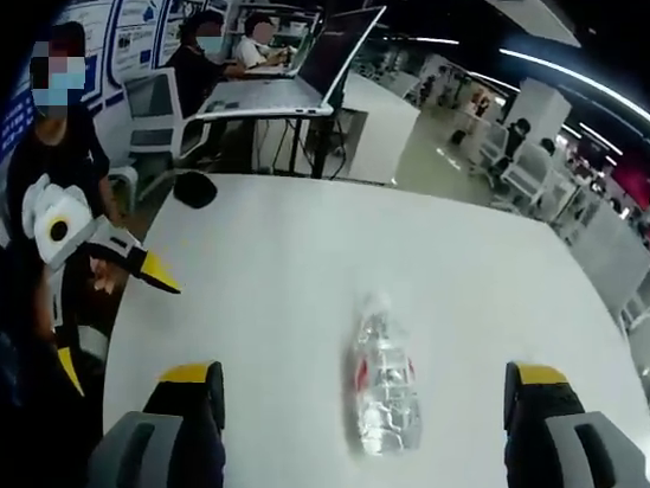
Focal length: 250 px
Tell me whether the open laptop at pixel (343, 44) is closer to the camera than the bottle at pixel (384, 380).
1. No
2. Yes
1.
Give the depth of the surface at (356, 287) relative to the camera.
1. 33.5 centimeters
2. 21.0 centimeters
1.
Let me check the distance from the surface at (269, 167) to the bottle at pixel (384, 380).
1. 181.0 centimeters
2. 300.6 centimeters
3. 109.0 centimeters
1.
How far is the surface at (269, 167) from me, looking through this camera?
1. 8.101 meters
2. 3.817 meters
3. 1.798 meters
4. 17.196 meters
3.
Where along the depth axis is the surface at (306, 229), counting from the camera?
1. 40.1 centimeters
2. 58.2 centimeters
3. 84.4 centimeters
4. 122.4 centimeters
1.
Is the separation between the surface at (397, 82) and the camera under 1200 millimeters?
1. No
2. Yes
1.
